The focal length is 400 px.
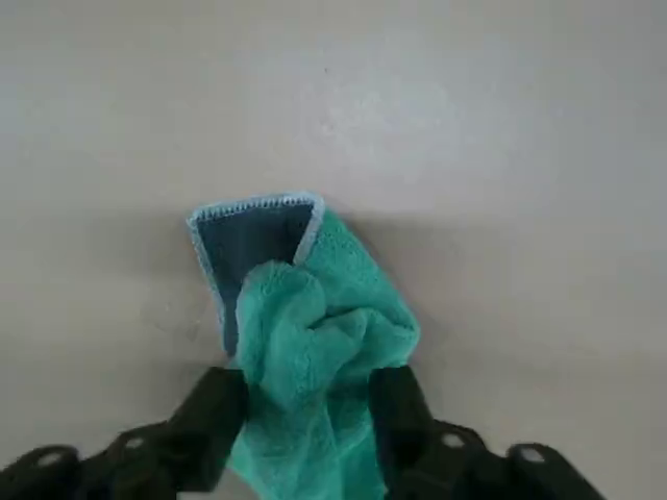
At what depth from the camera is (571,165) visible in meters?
0.170

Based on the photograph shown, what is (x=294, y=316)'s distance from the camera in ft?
0.472

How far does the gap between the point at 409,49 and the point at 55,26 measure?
0.144 meters

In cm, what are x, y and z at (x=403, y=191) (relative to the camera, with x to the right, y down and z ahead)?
(2.9, -2.7, 17.2)

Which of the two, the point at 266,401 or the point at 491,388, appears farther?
the point at 491,388

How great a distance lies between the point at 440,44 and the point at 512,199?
7.1 cm

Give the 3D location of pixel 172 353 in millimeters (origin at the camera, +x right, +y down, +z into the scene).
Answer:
(-76, 46, 187)

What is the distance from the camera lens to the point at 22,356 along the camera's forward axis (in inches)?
7.41

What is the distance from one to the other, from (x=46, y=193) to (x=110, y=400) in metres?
0.100

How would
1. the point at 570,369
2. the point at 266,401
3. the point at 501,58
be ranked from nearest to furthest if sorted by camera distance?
the point at 266,401 → the point at 501,58 → the point at 570,369

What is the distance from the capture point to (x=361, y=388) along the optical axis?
15.4 centimetres

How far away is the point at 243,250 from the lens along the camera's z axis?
0.557 feet

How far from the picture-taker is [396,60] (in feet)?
0.536

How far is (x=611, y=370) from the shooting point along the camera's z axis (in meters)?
0.185

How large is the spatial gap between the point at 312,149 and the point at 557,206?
0.108m

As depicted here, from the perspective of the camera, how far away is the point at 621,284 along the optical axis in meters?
0.178

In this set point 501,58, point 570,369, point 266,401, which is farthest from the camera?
point 570,369

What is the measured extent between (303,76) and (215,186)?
0.059 metres

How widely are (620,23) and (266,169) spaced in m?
0.154

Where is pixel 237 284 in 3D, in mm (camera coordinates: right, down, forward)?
(-42, 13, 171)

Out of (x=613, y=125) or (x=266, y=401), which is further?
(x=613, y=125)

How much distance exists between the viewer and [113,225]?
177mm
